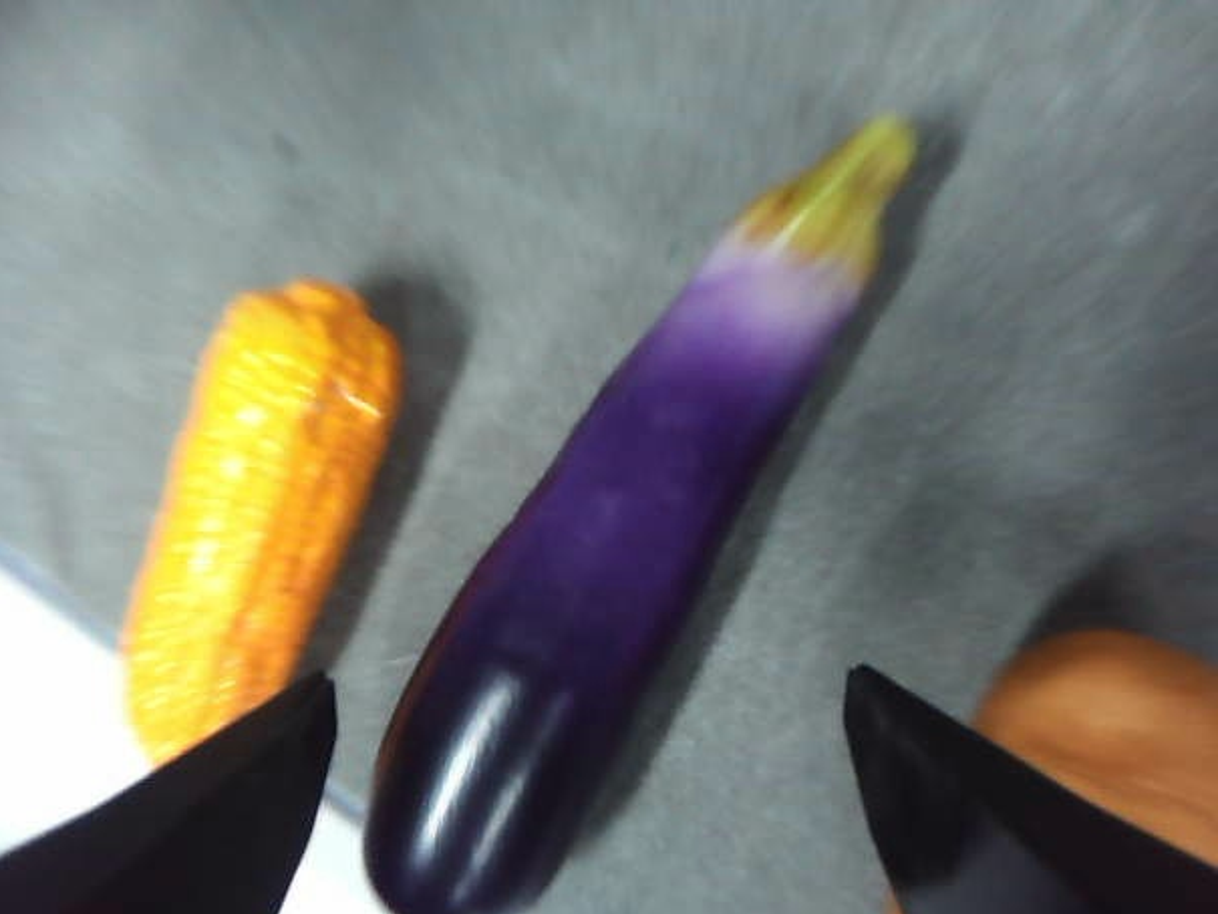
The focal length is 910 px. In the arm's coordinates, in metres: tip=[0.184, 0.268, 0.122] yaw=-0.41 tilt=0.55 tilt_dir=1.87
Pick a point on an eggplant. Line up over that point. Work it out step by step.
Eggplant: at (625, 542)
Going straight down, the gripper lands at: (745, 621)
Error right in the picture ≈ -0.016 m
Error up in the picture ≈ 0.019 m
Picture right, in the arm's axes = (cos(yaw), sin(yaw)) = (cos(-0.41), sin(-0.41)) = (0.917, -0.399)
Picture up, in the arm's axes = (-sin(yaw), cos(yaw)) = (0.399, 0.917)
Move = error right × picture right + error up × picture up = -0.016 × (0.917, -0.399) + 0.019 × (0.399, 0.917) = (-0.007, 0.024) m
New position = tip + move = (0.184, 0.268) + (-0.007, 0.024) = (0.177, 0.292) m
Length of the move = √((-0.007)² + 0.024²) = 0.025 m
Lined up before moving (within 0.02 m)? 0.025 ≥ 0.02, so no
